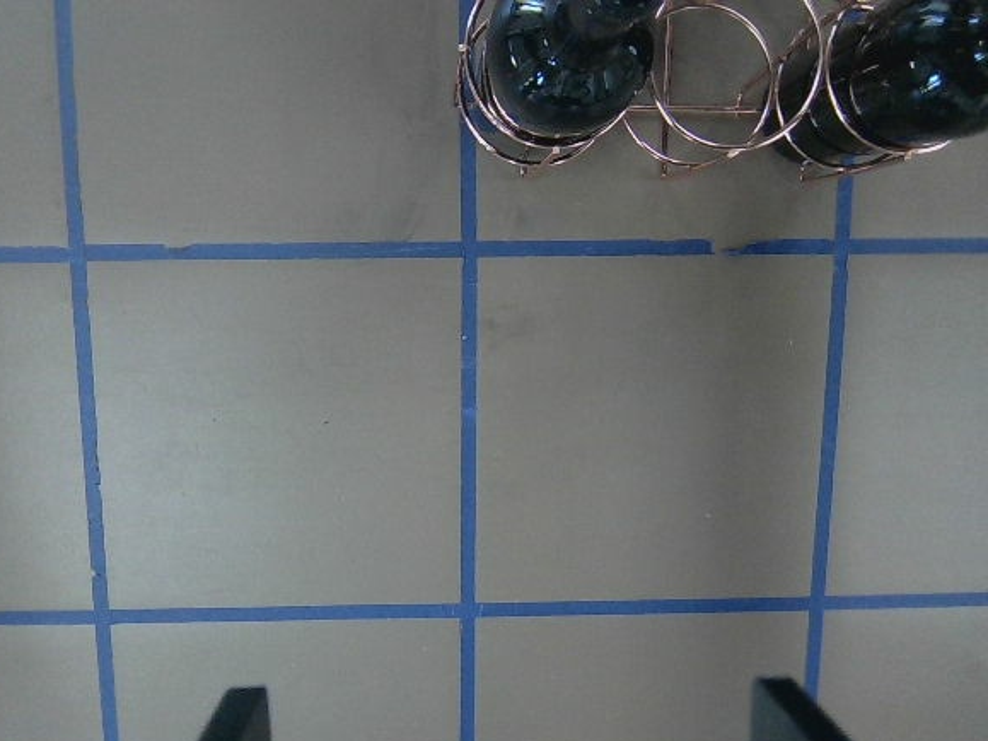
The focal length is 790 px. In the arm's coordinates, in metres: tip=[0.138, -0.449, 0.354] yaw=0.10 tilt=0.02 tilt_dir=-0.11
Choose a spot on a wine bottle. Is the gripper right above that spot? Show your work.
Wine bottle: at (569, 60)
Spot straight below the gripper: (457, 445)
Error right in the image ≈ 0.041 m
Error up in the image ≈ 0.179 m
Image right, in the arm's axes = (cos(yaw), sin(yaw)) = (cos(0.10), sin(0.10)) = (0.995, 0.100)
Image up, in the arm's axes = (-sin(yaw), cos(yaw)) = (-0.100, 0.995)
Move = error right × image right + error up × image up = 0.041 × (0.995, 0.100) + 0.179 × (-0.100, 0.995) = (0.023, 0.182) m
Target = tip + move = (0.138, -0.449) + (0.023, 0.182) = (0.161, -0.267) m
Length of the move = √(0.023² + 0.182²) = 0.183 m
Lined up (within 0.02 m)? 0.183 ≥ 0.02, so no
